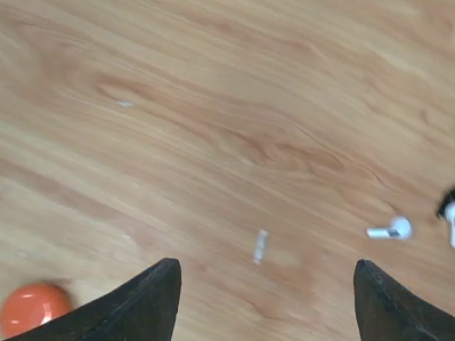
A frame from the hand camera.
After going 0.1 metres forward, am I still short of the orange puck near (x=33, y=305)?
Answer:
No
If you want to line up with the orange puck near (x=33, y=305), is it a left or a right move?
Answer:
Left
